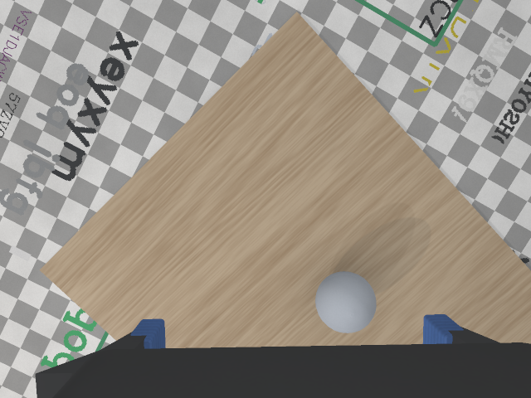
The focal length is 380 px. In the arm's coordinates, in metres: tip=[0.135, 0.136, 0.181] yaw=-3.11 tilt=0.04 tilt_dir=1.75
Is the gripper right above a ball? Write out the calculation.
Ball: at (345, 302)
Spot straight below the gripper: (277, 245)
Error right in the picture ≈ 0.040 m
Error up in the picture ≈ -0.026 m
Picture right, in the arm's axes = (cos(yaw), sin(yaw)) = (cos(-3.11), sin(-3.11)) = (-1.000, -0.032)
Picture up, in the arm's axes = (-sin(yaw), cos(yaw)) = (0.032, -1.000)
Move = error right × picture right + error up × picture up = 0.040 × (-1.000, -0.032) + (-0.026) × (0.032, -1.000) = (-0.041, 0.025) m
Goal = tip + move = (0.135, 0.136) + (-0.041, 0.025) = (0.094, 0.161) m
Length of the move = √((-0.041)² + 0.025²) = 0.048 m
Lined up (within 0.02 m)? 0.048 ≥ 0.02, so no
